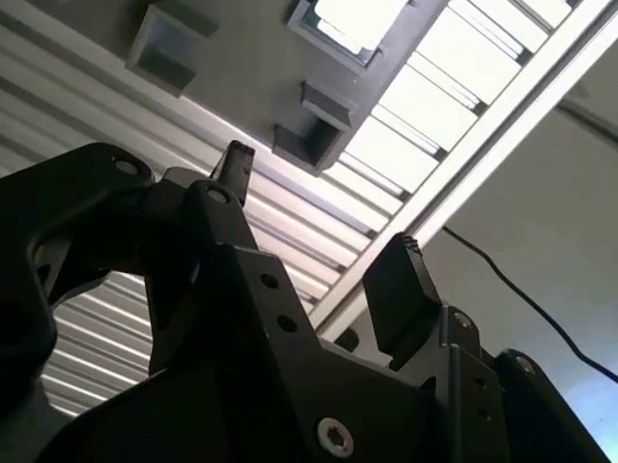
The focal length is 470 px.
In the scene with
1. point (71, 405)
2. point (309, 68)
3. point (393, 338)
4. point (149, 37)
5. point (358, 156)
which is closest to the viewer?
point (393, 338)

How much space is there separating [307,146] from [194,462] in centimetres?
26.1

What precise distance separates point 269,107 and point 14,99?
0.554ft

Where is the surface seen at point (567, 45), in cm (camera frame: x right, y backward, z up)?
(16.2, -29.1, 11.6)

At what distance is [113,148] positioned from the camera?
10.6cm

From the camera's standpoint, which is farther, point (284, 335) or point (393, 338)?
point (393, 338)

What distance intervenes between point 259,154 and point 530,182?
39.4 centimetres

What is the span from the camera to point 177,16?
0.809ft

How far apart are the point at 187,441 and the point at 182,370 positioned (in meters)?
0.013

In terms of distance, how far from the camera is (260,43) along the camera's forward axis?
0.282 m

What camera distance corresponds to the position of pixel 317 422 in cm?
6.3

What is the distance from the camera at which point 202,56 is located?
0.287 meters

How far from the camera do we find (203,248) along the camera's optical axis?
9.3cm

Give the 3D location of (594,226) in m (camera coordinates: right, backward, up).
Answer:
(0.375, -0.615, 0.007)

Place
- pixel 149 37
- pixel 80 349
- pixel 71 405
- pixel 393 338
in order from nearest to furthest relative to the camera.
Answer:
pixel 393 338
pixel 149 37
pixel 80 349
pixel 71 405

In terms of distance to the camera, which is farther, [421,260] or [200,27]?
[200,27]

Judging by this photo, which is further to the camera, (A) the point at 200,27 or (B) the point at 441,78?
(B) the point at 441,78

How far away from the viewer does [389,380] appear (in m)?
0.087

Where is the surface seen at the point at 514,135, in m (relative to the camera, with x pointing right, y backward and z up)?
(0.140, -0.321, 0.066)

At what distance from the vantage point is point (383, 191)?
345 mm

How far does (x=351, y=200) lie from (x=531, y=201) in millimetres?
349

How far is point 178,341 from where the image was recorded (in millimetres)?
90

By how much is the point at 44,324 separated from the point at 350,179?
289 mm
